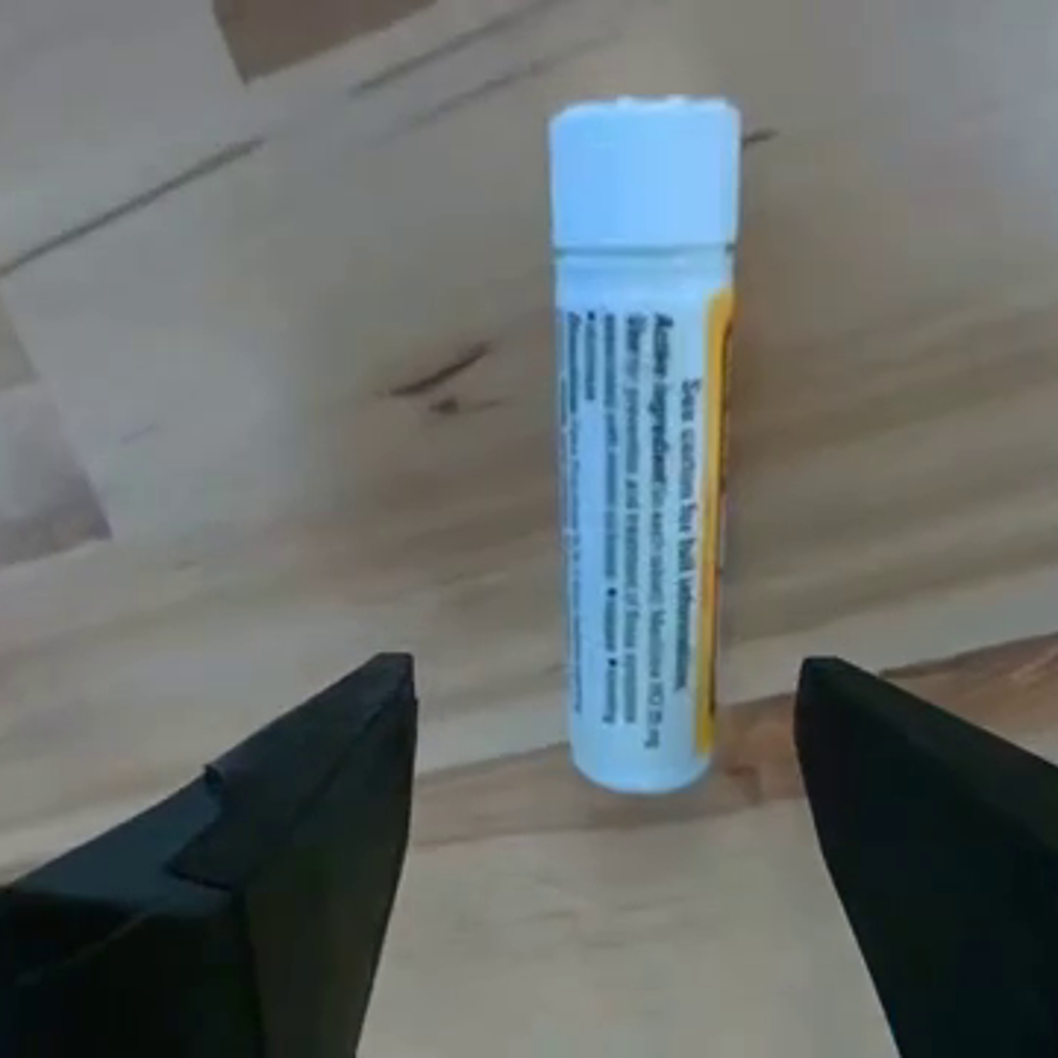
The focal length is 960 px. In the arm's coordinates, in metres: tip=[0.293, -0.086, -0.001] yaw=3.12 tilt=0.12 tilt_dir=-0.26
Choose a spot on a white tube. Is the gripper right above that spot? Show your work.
White tube: at (642, 442)
Going straight down, the gripper lands at: (626, 704)
Offset right in the picture ≈ 0.000 m
Offset up in the picture ≈ 0.031 m
Picture right, in the arm's axes = (cos(yaw), sin(yaw)) = (cos(3.12), sin(3.12)) = (-1.000, 0.022)
Picture up, in the arm's axes = (-sin(yaw), cos(yaw)) = (-0.022, -1.000)
Move = offset right * picture right + offset up * picture up = 0.000 * (-1.000, 0.022) + 0.031 * (-0.022, -1.000) = (-0.001, -0.031) m
New position = tip + move = (0.293, -0.086) + (-0.001, -0.031) = (0.292, -0.117) m
Distance to move = sqrt((-0.001)^2 + (-0.031)^2) = 0.031 m
Lined up (within 0.02 m)? 0.031 >= 0.02, so no
